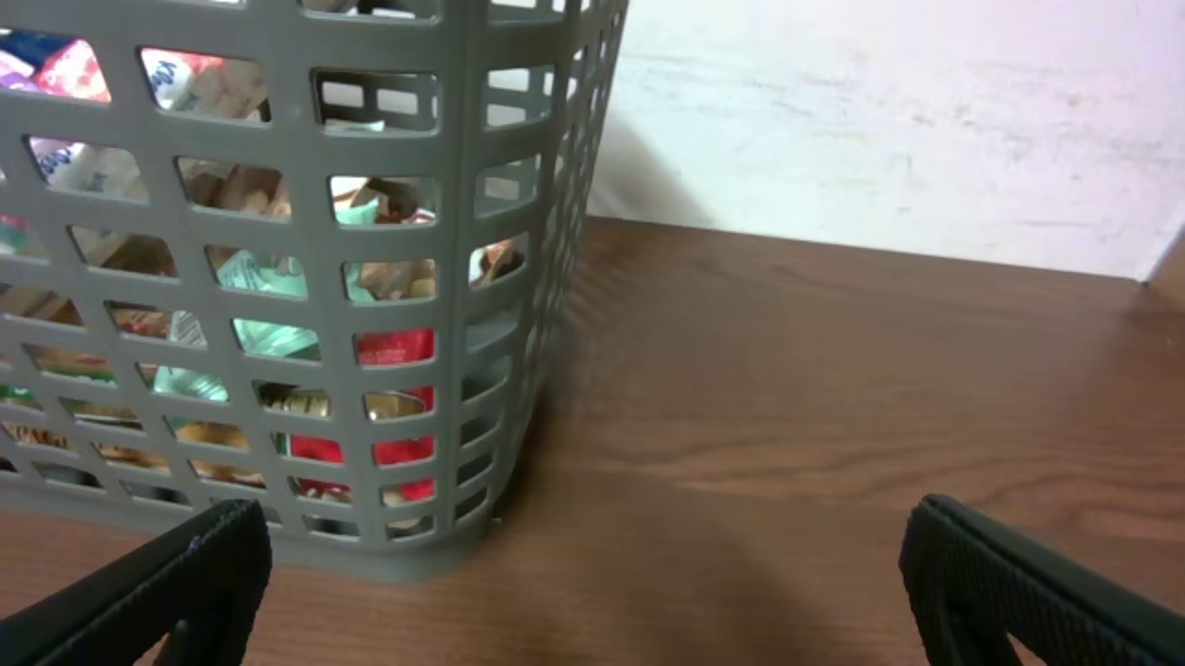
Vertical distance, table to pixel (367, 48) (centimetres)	22.3
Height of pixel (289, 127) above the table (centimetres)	20.6
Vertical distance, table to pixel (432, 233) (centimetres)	18.0
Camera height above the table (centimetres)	24.6
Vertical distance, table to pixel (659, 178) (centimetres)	4.6
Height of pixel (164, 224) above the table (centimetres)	17.7
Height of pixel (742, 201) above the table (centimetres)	3.3
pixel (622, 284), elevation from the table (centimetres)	0.0
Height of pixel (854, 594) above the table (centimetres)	0.0
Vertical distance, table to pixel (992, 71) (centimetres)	17.7
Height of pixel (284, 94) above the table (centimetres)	21.2
